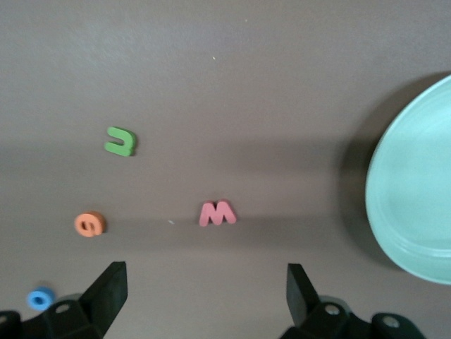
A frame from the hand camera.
L/R offset to the blue plate at (x=407, y=198) from the tips?
a) right: 0.182 meters b) left: 0.182 meters
Answer: a
Find how much the blue plate at (x=407, y=198) is above or below the end effector axis, per the wrist camera.
a) down: 0.023 meters b) up: 0.023 meters
Answer: b
Tell me the distance from the camera to the blue plate at (x=407, y=198).
a) 0.456 meters b) 0.256 meters
Answer: b
